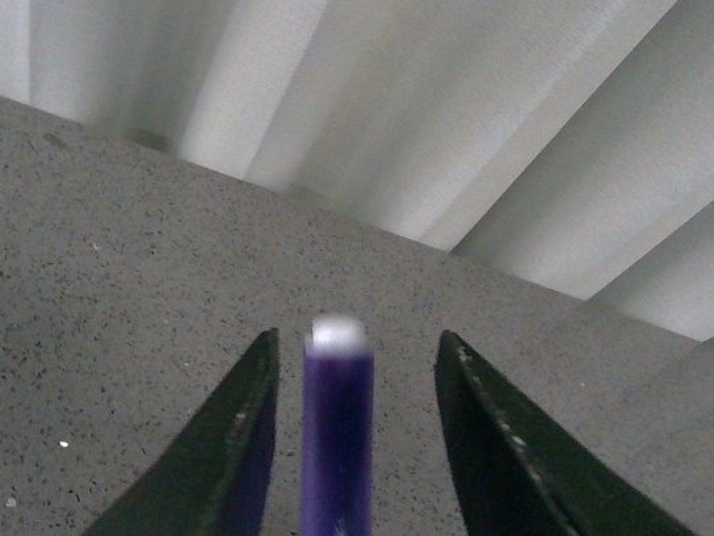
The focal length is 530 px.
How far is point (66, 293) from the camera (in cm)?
25.2
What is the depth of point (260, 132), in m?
0.352
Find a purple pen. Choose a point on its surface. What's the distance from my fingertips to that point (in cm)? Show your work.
Where the fingertips would meet: pixel (351, 351), depth: about 10.2 cm
Purple pen: pixel (336, 480), depth: about 10.1 cm
Ahead = object depth - fingertip depth = 10.1 - 10.2 = -0.1 cm
Right of the fingertips: about -0.3 cm
Down from the fingertips: about 2.5 cm
Total distance = sqrt(ahead^2 + right^2 + down^2) = sqrt((-0.1)^2 + (-0.3)^2 + 2.5^2) = 2.5 cm
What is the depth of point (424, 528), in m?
0.249
